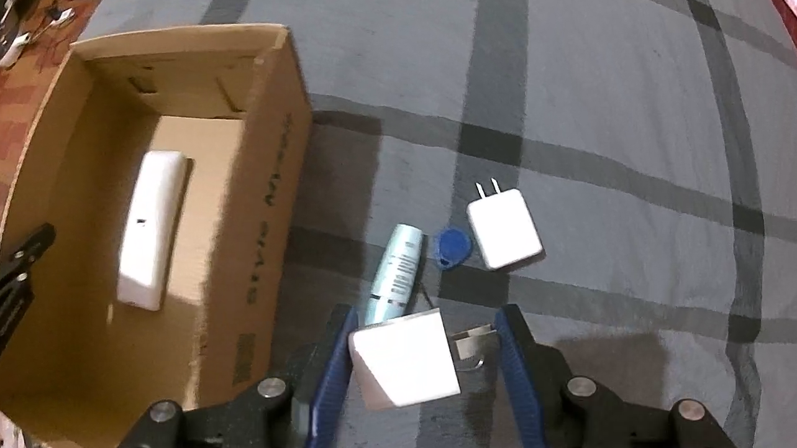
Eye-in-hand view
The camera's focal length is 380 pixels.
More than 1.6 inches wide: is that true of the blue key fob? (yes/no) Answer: no
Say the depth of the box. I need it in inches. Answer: around 8 inches
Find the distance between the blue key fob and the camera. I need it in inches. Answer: around 11 inches
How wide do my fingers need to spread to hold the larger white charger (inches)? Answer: around 2 inches
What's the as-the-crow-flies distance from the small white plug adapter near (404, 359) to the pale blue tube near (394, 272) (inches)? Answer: around 6 inches
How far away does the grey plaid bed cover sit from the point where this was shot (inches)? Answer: around 13 inches
